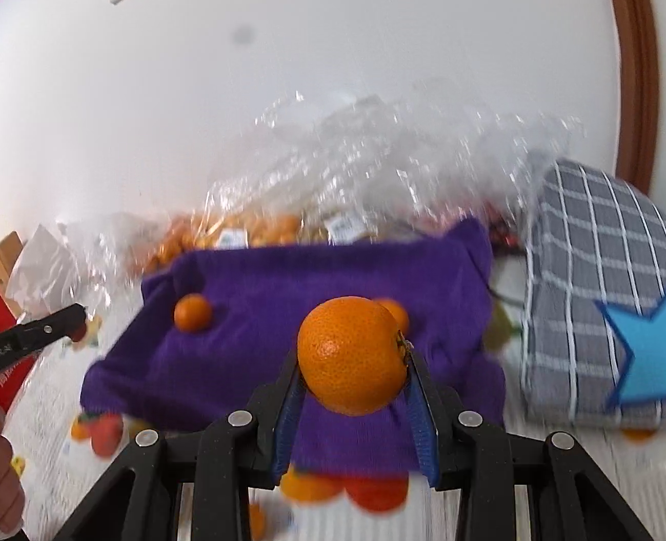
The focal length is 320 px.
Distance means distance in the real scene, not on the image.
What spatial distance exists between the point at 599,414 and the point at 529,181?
0.212 m

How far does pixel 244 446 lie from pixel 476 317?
0.641 ft

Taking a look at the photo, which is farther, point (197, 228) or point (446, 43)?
point (197, 228)

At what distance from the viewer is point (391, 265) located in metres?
0.317

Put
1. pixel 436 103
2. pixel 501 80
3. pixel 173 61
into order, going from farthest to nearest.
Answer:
pixel 173 61 → pixel 501 80 → pixel 436 103

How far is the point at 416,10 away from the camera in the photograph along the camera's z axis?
12.25 inches

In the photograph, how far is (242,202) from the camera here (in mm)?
429

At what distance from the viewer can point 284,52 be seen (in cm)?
36.7

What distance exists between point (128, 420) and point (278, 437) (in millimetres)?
252

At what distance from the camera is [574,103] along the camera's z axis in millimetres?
334

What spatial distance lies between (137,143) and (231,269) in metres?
0.337

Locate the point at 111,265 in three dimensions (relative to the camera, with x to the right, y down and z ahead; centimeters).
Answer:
(-33.2, -1.0, 38.5)

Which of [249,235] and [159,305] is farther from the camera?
[249,235]

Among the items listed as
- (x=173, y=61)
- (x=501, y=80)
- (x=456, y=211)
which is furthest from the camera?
(x=173, y=61)

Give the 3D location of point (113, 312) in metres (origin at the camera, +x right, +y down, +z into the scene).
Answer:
(-0.316, 0.056, 0.368)

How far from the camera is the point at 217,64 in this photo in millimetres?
380

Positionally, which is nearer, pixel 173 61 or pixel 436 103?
pixel 436 103

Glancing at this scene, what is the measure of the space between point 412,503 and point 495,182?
285 millimetres

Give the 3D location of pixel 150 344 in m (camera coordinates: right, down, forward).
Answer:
(-0.195, 0.077, 0.290)

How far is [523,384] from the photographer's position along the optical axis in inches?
7.07

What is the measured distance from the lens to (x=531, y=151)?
24.5cm

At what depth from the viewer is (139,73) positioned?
0.383 metres

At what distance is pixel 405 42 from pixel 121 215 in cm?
47.5
